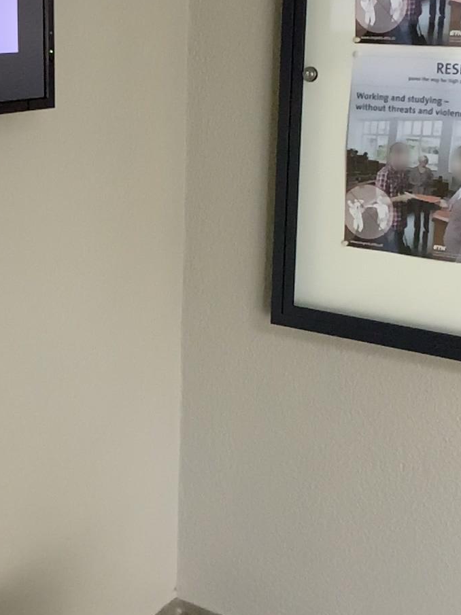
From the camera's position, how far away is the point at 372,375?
240 centimetres

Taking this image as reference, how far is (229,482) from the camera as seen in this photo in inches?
105

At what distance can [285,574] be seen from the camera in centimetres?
265

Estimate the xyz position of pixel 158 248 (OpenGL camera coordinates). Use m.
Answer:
(-0.17, 0.14, -2.49)

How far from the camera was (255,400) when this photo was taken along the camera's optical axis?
101 inches

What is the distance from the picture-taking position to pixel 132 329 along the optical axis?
2466 mm

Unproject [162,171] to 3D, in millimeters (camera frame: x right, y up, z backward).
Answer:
(-153, 309, -2449)

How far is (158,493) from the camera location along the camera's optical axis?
2.67 meters

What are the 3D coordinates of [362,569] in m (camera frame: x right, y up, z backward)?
(0.30, -0.59, -2.53)

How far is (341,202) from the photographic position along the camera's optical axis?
2.33 meters

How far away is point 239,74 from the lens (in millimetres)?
2381

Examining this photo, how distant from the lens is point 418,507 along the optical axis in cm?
242
